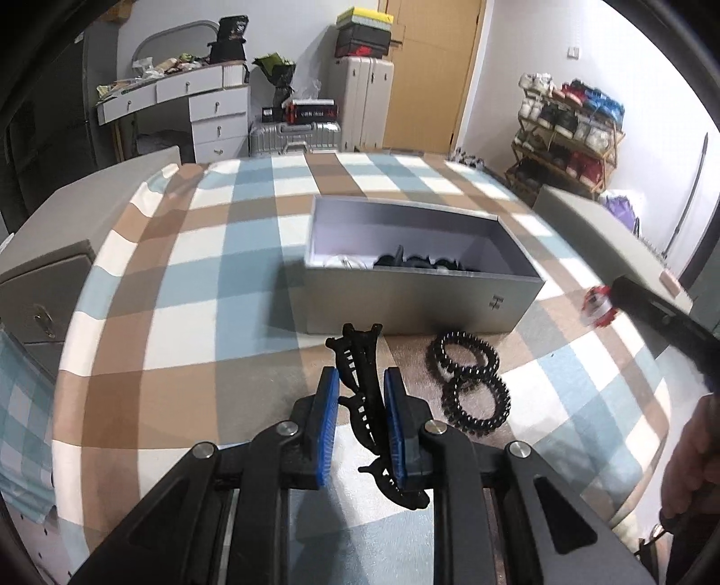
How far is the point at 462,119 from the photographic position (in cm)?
192.2

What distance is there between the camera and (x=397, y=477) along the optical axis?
0.225 feet

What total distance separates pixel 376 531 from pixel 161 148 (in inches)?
79.62

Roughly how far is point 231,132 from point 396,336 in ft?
5.322

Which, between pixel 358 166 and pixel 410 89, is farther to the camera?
pixel 410 89

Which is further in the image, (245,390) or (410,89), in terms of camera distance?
(410,89)

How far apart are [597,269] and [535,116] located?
52.95 inches

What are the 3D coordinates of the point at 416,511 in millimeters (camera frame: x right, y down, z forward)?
(32, 117, 125)

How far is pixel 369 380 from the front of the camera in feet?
0.385

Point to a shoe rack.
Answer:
(572, 130)

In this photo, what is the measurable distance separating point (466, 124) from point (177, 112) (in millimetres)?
2332

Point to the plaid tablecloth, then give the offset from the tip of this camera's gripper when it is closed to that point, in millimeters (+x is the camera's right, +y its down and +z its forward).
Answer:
(180, 314), offset (-151, -29, 68)

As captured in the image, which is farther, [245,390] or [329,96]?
[329,96]

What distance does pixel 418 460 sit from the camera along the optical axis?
0.069 meters

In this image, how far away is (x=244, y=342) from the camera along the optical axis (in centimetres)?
19.1

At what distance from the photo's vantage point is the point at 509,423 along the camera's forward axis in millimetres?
168

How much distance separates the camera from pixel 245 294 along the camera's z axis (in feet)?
0.730

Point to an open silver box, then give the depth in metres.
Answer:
[419, 310], 0.192 metres

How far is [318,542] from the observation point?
0.355 feet

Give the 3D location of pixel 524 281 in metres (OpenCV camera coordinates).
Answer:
(0.121, -0.019, 0.179)
